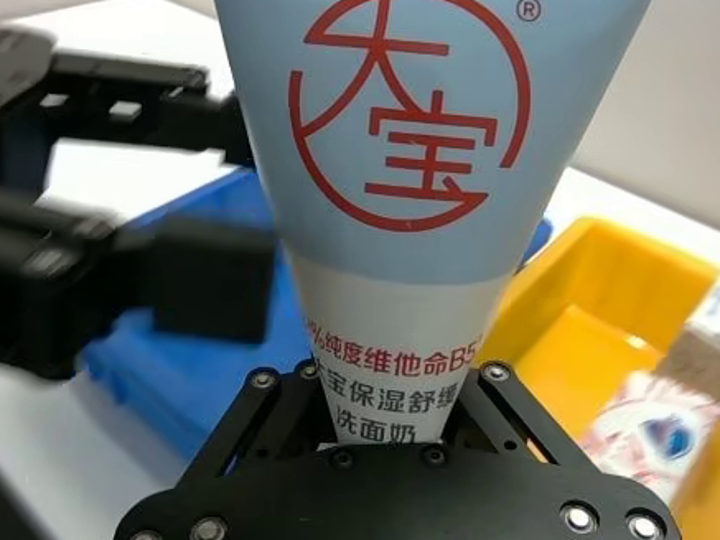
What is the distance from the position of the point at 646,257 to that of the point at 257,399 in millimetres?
293

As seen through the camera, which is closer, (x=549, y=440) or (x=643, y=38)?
(x=549, y=440)

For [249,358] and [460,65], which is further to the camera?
[249,358]

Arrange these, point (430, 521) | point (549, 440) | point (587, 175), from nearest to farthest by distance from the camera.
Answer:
point (430, 521) → point (549, 440) → point (587, 175)

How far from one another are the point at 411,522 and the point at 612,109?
484mm

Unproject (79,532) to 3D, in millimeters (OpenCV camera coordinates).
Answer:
(-125, 118, 293)

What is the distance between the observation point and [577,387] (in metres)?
0.370

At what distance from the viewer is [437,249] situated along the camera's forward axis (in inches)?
4.35

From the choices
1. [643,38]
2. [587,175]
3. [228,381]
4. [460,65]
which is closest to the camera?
[460,65]

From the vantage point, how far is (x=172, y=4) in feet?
2.702

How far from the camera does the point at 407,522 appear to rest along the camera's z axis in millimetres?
111

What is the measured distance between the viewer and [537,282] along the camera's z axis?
0.346 m

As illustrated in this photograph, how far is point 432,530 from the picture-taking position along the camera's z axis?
0.109 m

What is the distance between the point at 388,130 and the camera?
0.096 m

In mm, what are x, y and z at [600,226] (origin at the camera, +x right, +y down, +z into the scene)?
(141, -26, 380)

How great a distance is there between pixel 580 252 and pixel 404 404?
0.284 metres

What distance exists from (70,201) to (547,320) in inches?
13.96

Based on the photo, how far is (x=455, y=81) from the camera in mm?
91

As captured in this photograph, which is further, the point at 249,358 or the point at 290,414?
the point at 249,358

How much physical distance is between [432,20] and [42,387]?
0.333 metres

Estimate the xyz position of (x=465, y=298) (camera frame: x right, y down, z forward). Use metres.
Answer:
(0.019, 0.005, 0.120)

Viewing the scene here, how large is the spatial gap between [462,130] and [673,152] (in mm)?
470

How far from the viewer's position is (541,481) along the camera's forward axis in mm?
117
